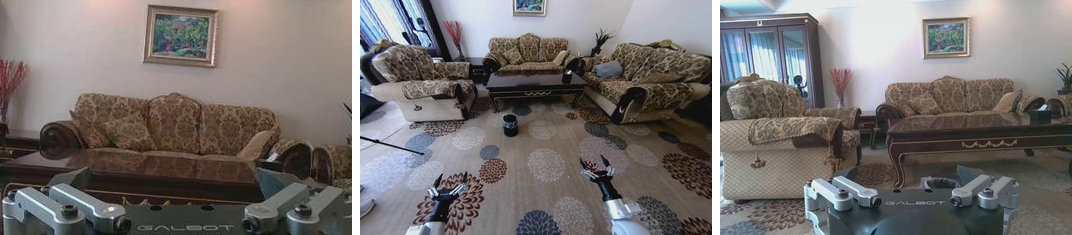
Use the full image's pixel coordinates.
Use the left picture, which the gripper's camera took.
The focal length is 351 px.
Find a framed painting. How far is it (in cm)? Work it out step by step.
Position in the image: (180, 36)
Opposite edges: (146, 33), (215, 38)
Apparent size = √((215 − 146)² + (38 − 33)²) = 69 px
Physical size ≈ 77.7 cm
Distance from the camera = focal length × physical size / apparent size = 351 × 77.7 / 69 = 395.3 cm
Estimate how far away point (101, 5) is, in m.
3.960
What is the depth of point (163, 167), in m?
2.028
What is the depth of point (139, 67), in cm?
392.3
